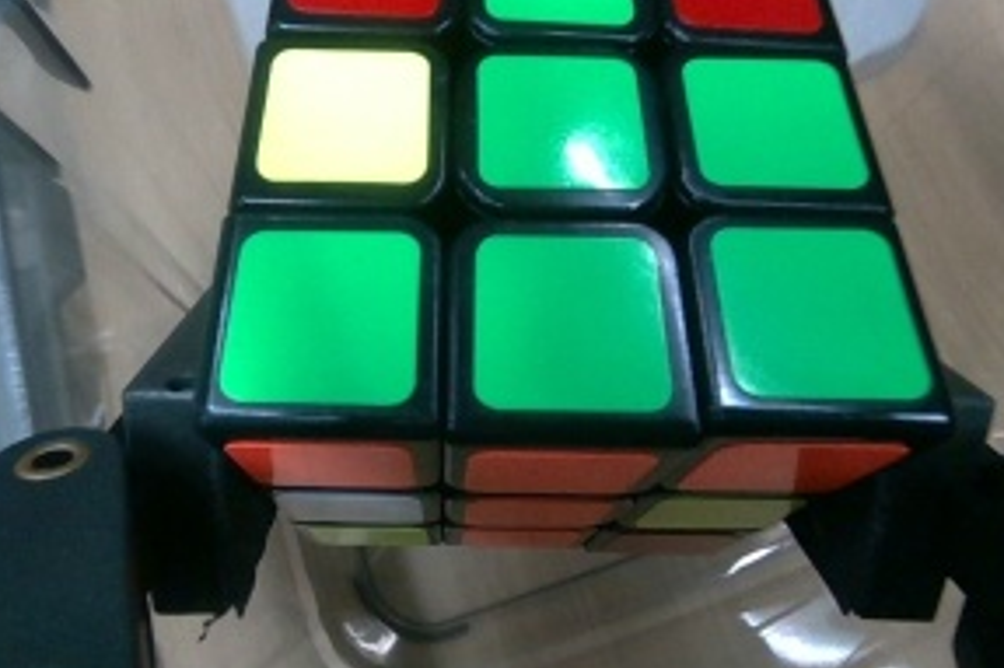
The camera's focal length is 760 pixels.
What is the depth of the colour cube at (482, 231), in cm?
5.8
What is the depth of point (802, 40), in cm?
6.5
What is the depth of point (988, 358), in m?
0.234
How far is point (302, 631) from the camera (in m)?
0.200
